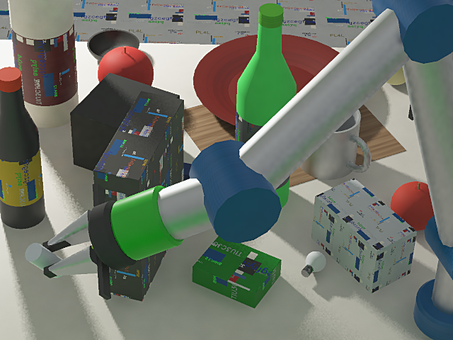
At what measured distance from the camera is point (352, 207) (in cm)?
164.0

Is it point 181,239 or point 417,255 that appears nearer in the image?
point 181,239

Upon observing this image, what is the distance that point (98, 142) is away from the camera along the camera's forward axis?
175.7 centimetres

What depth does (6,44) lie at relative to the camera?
2.026m

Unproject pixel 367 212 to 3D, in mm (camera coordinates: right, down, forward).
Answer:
(179, 53, 1635)

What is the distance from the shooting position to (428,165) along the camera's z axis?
1.397m

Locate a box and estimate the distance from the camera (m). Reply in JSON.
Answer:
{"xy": [363, 234], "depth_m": 1.602}

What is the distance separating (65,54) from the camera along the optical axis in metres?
1.803

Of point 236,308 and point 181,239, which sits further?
point 236,308

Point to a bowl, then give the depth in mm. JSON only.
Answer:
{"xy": [110, 42], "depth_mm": 2021}

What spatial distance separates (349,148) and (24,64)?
0.468m

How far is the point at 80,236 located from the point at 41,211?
42.5 centimetres

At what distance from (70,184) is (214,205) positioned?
0.619 m

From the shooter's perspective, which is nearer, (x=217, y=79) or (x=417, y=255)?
(x=417, y=255)

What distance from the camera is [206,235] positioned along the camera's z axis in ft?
5.591

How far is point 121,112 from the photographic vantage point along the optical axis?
174.9cm

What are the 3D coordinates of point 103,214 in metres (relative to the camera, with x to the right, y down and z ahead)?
(-0.119, 0.044, 1.251)

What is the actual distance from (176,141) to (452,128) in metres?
0.396

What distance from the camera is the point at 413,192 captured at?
168.9 cm
